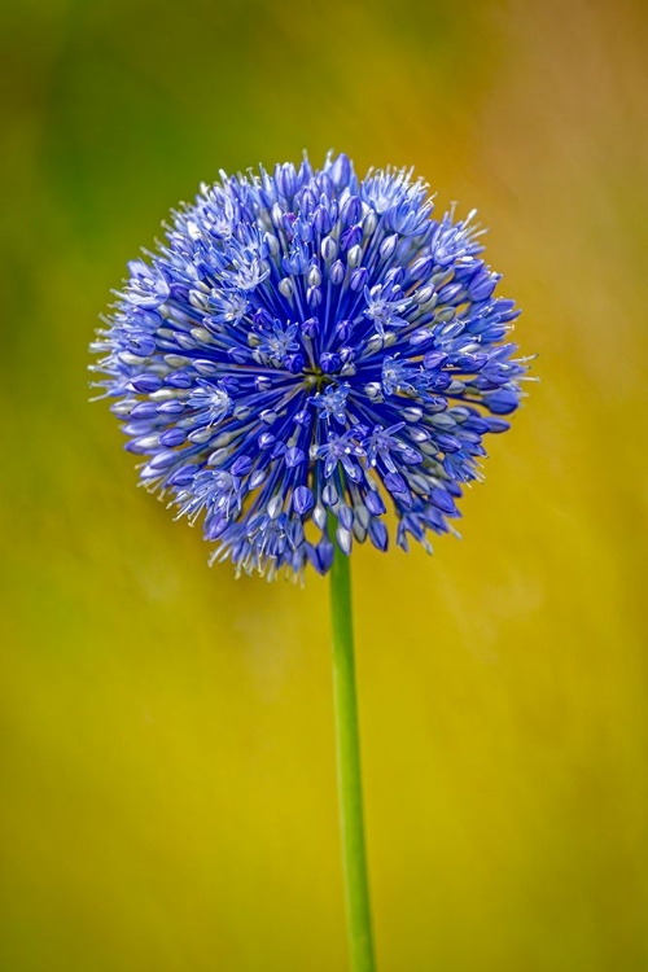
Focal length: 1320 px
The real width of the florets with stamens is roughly 4.7 cm.
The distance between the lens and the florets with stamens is 14.7 cm.
